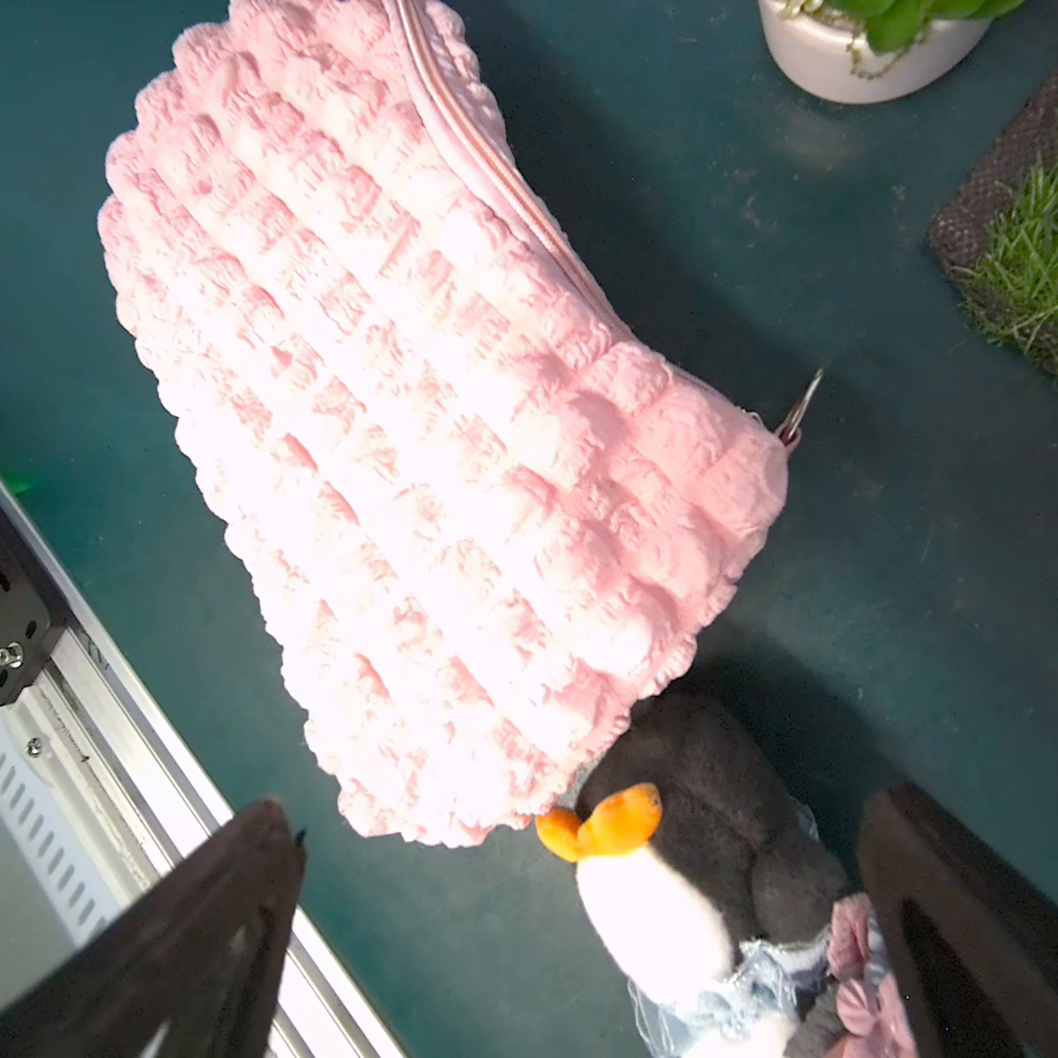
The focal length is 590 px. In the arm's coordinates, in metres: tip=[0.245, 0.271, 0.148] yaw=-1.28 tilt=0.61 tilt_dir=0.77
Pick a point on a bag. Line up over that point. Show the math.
Bag: pixel (496, 501)
Spot straight below the gripper: (679, 692)
Offset right in the image ≈ -0.048 m
Offset up in the image ≈ 0.058 m
Image right, in the arm's axes = (cos(yaw), sin(yaw)) = (cos(-1.28), sin(-1.28)) = (0.287, -0.958)
Image up, in the arm's axes = (-sin(yaw), cos(yaw)) = (0.958, 0.287)
Move = offset right × image right + offset up × image up = -0.048 × (0.287, -0.958) + 0.058 × (0.958, 0.287) = (0.042, 0.063) m
Target = tip + move = (0.245, 0.271) + (0.042, 0.063) = (0.287, 0.334) m
Distance to move = √(0.042² + 0.063²) = 0.076 m
Lined up before moving (within 0.02 m)? 0.076 ≥ 0.02, so no
